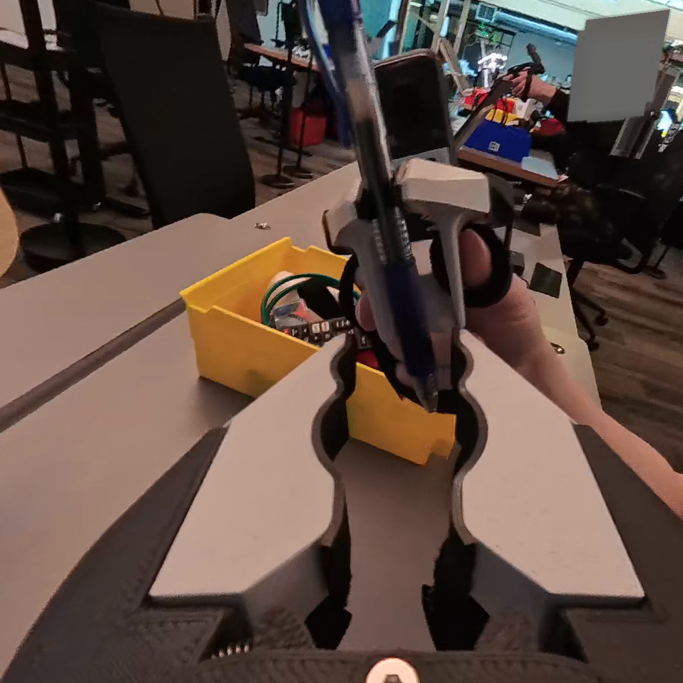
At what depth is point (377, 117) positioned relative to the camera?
0.124 m

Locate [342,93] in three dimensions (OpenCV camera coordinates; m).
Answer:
(0.002, -0.065, 0.125)

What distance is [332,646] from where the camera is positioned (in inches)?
11.70

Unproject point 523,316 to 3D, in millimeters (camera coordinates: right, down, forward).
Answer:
(100, -13, 233)

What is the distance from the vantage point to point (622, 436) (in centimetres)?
33.9

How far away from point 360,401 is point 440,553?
15.5 cm

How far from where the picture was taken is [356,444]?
1.514 feet

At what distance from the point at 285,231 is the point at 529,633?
3.250 ft

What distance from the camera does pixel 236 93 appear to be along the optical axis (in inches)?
211.23

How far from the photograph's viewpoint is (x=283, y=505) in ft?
0.252

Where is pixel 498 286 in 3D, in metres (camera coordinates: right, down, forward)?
(0.073, -0.025, 0.198)

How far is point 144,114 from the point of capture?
0.953 m

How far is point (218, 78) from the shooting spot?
1.197m

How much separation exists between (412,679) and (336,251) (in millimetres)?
197

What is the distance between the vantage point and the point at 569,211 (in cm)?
199.9
